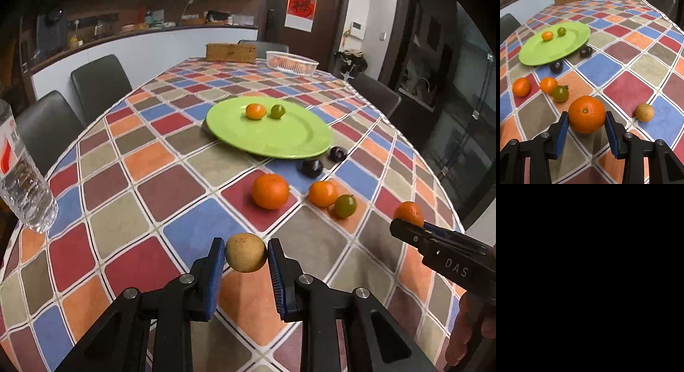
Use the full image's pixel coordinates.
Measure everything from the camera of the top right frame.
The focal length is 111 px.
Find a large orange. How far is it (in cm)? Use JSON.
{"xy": [587, 114], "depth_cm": 10.0}
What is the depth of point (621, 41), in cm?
25.8
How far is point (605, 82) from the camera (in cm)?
18.9
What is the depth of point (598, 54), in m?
0.237
